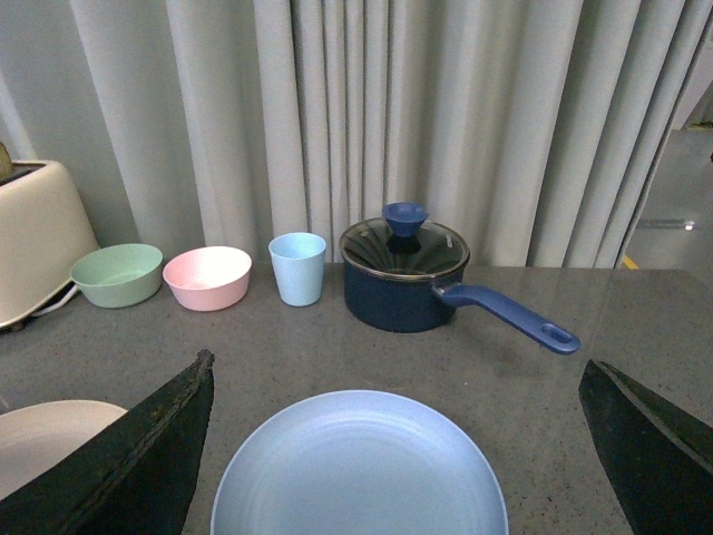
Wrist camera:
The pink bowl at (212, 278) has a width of 11 centimetres.
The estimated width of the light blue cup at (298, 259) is 6 centimetres.
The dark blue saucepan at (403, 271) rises 13 centimetres from the table.
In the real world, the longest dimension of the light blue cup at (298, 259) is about 10 centimetres.
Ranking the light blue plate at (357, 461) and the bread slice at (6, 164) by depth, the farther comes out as the bread slice.
